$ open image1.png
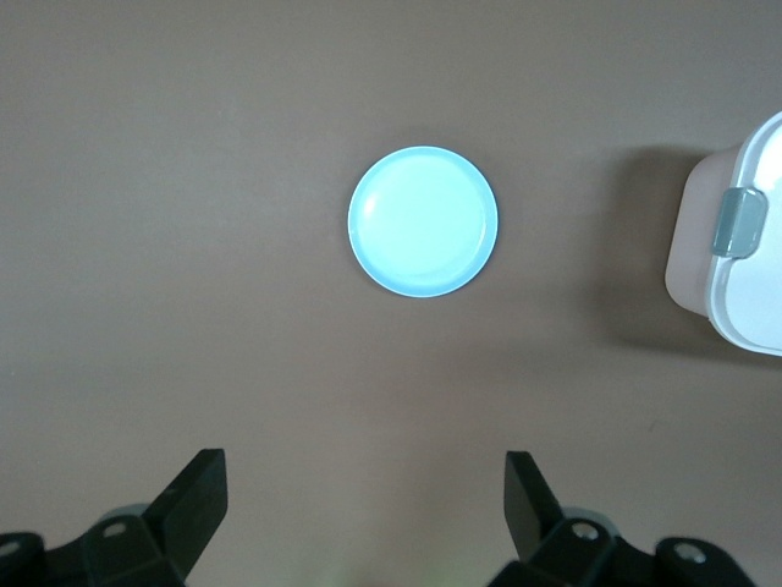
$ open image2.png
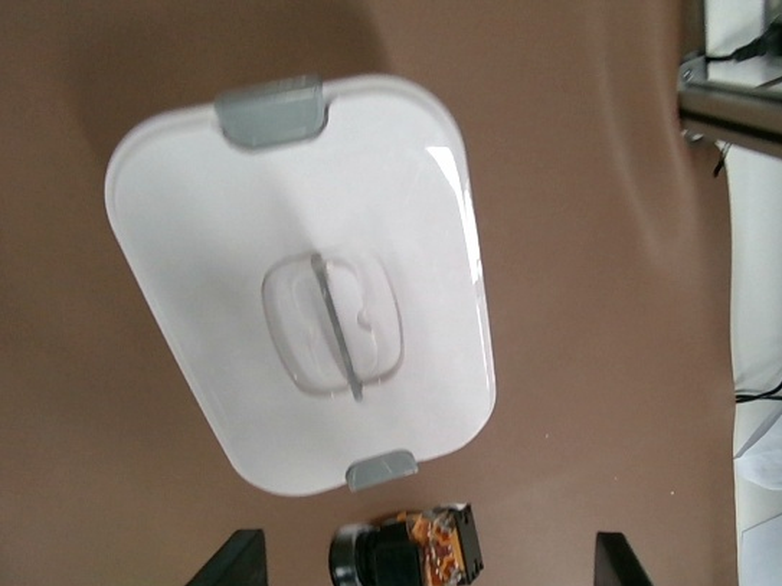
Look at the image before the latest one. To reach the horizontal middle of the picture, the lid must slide left.
